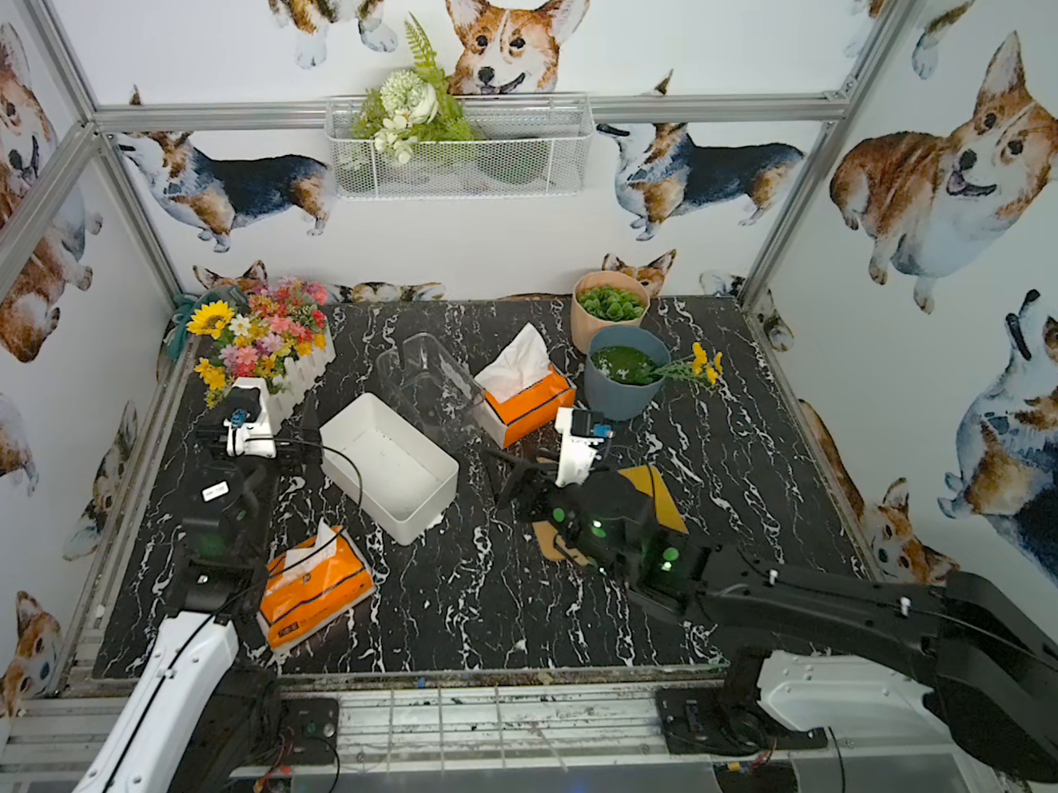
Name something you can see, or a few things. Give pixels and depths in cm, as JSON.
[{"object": "yellow artificial flower sprig", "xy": [702, 366], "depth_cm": 93.4}, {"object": "blue-grey flower pot", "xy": [626, 367], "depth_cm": 103.7}, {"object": "aluminium frame post", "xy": [784, 244], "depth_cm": 113.9}, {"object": "peach succulent pot", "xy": [599, 300], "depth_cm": 106.8}]
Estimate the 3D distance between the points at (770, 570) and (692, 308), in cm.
79.7
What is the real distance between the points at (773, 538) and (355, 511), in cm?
64.8
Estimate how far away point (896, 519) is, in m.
0.899
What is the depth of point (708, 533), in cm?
92.4
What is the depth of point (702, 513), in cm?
94.6
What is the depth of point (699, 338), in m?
1.187
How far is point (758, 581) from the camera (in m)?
0.544
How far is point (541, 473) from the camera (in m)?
0.676
